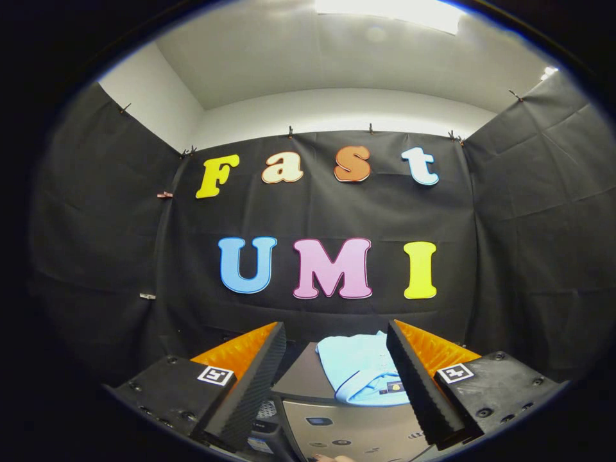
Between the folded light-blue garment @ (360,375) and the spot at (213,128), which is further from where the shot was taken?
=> Farther: the spot at (213,128)
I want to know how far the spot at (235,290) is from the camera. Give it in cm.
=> 96.5 cm from the camera.
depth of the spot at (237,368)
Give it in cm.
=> It's about 8.0 cm away.
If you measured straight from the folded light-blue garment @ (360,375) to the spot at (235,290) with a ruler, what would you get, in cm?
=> About 82.2 cm, straight-line.
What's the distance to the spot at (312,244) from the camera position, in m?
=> Somewhere near 0.982 m.
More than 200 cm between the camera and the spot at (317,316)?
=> No
